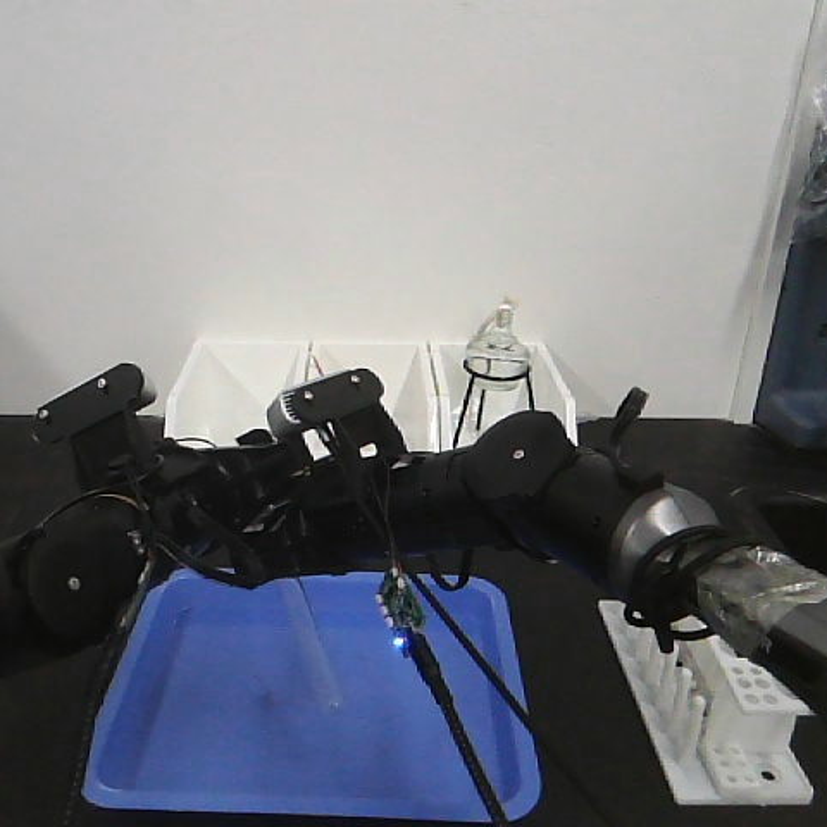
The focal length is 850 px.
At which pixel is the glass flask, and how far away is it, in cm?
(498, 359), 102.7 cm
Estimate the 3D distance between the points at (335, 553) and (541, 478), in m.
0.16
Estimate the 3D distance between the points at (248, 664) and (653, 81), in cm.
80.7
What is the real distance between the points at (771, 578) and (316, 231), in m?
0.84
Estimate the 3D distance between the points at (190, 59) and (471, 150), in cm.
35.2
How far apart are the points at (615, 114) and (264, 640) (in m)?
0.73
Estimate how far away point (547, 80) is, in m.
1.01
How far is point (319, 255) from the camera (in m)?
1.09
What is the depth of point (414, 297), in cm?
110.9
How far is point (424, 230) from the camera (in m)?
1.08
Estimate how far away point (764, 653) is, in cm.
30.3
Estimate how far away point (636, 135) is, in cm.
103.5
